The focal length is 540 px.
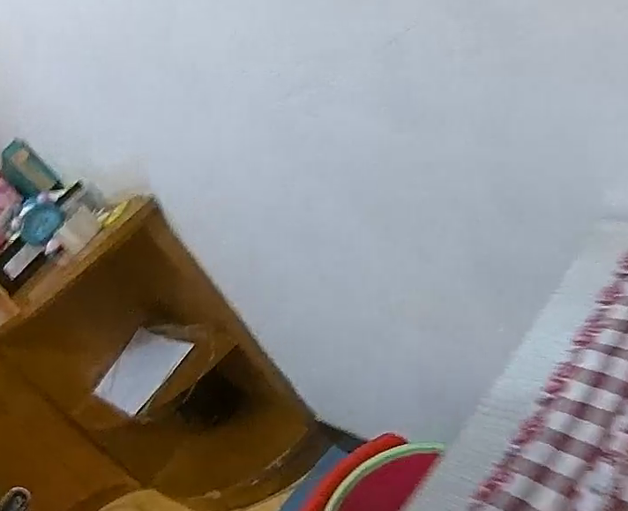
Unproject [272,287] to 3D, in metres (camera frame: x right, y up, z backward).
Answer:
(-0.072, -0.054, -0.946)

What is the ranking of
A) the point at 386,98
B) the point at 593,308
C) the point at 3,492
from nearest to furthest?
the point at 593,308, the point at 386,98, the point at 3,492

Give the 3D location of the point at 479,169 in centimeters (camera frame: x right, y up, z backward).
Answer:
(14.4, 8.1, -46.8)

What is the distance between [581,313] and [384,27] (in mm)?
275

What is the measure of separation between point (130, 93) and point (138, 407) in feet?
2.296

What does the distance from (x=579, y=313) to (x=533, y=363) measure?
50 mm

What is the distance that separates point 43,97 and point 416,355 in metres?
0.897

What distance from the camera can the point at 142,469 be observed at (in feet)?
4.654

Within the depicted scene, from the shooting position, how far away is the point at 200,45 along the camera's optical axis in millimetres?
597

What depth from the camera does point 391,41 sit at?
1.426 ft

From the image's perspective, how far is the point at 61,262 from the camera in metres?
1.094

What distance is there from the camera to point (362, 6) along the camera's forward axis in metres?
0.426

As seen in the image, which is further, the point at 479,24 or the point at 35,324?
the point at 35,324

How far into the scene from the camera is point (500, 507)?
0.802ft

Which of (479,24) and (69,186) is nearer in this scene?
(479,24)

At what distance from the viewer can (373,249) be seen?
665mm

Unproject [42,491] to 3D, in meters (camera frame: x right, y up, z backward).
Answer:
(-0.902, -0.711, -1.500)

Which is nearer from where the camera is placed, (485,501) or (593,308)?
(485,501)

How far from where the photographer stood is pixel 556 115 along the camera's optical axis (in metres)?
0.376

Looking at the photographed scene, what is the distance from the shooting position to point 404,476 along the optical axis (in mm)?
654

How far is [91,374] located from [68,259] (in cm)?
40.0

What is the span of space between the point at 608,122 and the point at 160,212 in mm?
852

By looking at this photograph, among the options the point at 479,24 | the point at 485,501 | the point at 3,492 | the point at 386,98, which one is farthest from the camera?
the point at 3,492
